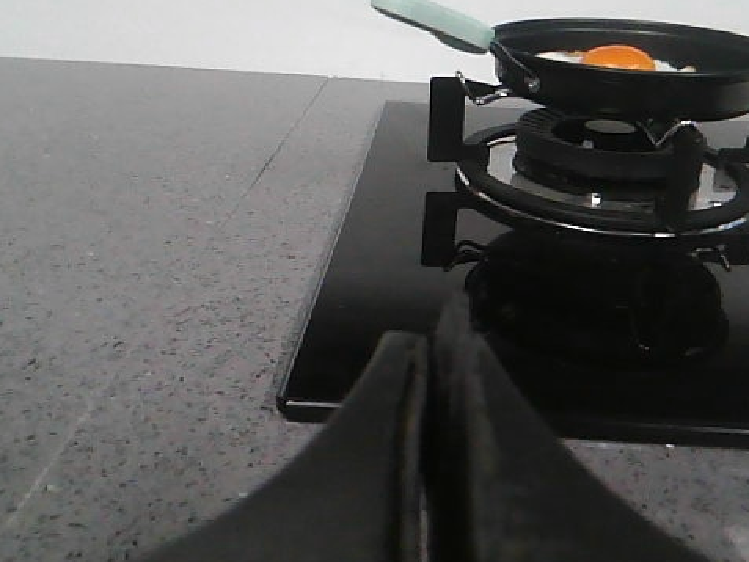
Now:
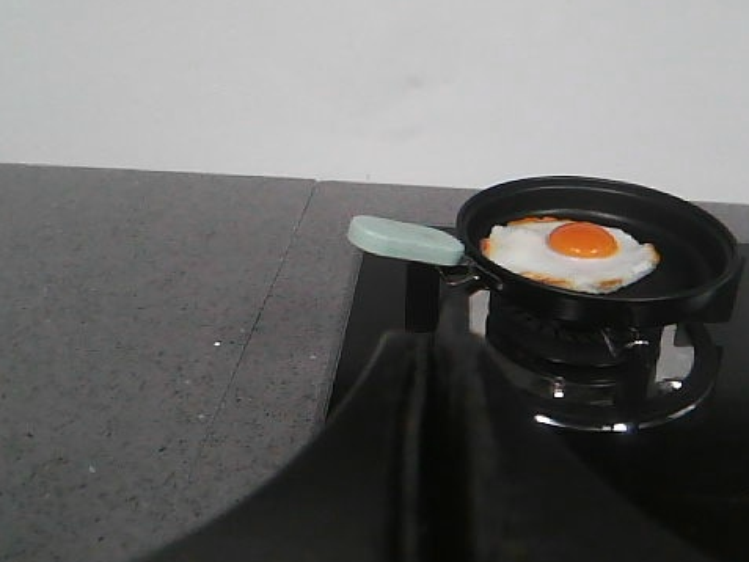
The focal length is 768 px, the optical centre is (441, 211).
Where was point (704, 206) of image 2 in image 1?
hidden
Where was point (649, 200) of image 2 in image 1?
[686, 37]
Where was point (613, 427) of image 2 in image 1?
[653, 235]
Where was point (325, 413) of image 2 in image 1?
[343, 220]
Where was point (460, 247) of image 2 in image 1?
[490, 32]
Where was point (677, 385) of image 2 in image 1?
[722, 204]
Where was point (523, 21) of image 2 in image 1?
out of view
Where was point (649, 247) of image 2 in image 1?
[688, 67]
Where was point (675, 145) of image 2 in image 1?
hidden
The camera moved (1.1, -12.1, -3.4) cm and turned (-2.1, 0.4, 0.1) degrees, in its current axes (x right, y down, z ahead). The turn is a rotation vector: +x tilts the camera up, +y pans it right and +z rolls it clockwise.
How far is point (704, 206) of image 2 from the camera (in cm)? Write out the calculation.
Same point in image 1: hidden, so can't triangulate
Depth by eye ≈ 74.4 cm
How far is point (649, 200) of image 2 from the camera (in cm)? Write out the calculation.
Same point in image 1: (686, 37)
Lens distortion: small
Corrected for the turn = (686, 37) rotated by (2.1, -0.4, -0.1) degrees = (682, 7)
Shift in y = 7 − 200 = -193 px
Pixels from centre = 7 − 211 = -204 px
Depth = (focal length × move down − pixels from centre × move ahead) / shift = (768 × (-12.1) − (-204) × (-3.4)) / (-193) = (-9292.8 − 693.6) / (-193) = -9986.4 / (-193) = 51.7 cm
